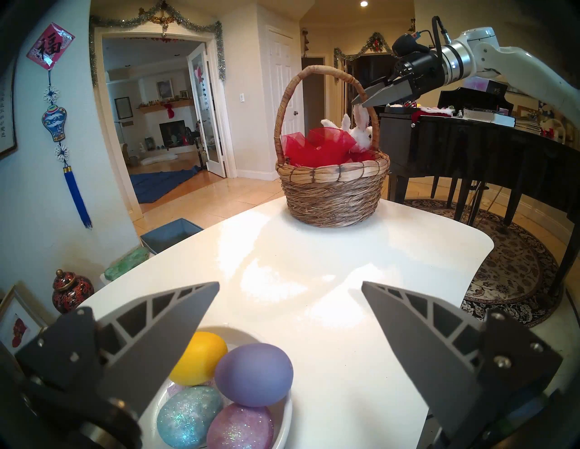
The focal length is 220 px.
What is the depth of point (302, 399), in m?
0.179
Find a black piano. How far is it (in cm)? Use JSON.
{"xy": [427, 141], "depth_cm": 102.2}
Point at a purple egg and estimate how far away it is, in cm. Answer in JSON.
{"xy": [254, 374], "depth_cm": 12.6}
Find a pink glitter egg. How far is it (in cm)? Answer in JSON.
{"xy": [238, 426], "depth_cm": 11.7}
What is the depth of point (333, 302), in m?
0.277
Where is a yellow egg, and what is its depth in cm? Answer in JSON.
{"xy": [206, 348], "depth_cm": 16.0}
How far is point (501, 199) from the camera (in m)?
2.154
